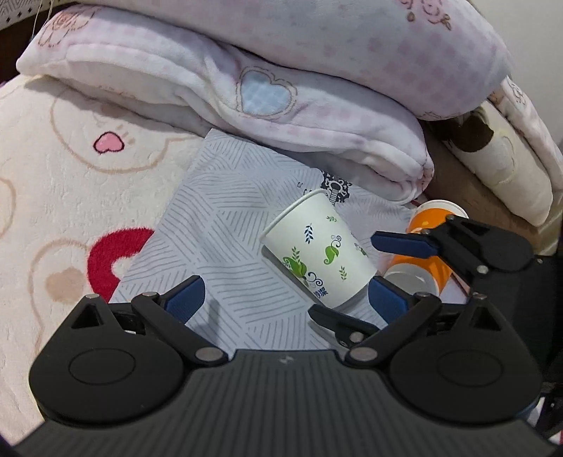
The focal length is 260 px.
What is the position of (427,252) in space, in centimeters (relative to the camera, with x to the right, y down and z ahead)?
(10.7, 2.7, 17.6)

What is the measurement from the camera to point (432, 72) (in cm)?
23.2

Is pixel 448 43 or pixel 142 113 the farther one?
pixel 142 113

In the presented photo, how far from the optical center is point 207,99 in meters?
0.266

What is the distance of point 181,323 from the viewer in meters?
0.075

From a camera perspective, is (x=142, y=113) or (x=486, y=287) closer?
(x=486, y=287)

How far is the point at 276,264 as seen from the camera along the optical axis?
0.219 m

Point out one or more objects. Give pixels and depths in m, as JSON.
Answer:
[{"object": "grey-blue patterned cloth", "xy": [225, 225], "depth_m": 0.225}, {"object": "bed", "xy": [63, 183], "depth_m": 0.182}, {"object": "orange cup", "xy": [435, 269], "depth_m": 0.208}]

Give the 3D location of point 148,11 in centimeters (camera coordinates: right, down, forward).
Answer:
(-15.1, -22.7, 19.1)

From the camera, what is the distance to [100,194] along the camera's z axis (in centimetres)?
20.0

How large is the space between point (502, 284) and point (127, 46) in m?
0.384

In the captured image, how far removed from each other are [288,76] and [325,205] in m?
0.176

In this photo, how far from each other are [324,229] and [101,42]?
306 millimetres

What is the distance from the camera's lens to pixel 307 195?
0.638ft

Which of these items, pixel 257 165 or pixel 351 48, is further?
pixel 257 165

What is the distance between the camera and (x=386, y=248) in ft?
0.666

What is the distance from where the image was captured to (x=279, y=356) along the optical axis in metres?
0.060

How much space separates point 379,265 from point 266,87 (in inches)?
9.27
